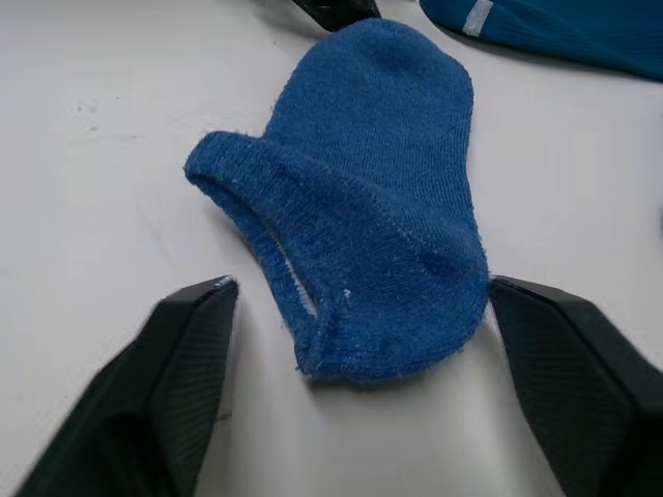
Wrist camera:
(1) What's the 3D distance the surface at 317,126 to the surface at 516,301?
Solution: 8.8 cm.
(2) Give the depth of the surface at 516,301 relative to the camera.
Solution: 9.2 cm.
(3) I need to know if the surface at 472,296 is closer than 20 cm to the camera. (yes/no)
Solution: Yes.
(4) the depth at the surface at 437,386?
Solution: 9.9 cm.
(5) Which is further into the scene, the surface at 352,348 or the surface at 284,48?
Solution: The surface at 284,48.
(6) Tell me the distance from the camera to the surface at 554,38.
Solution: 21.0 cm.
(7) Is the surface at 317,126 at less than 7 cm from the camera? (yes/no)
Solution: No.
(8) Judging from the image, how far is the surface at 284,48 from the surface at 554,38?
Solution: 14.4 cm.
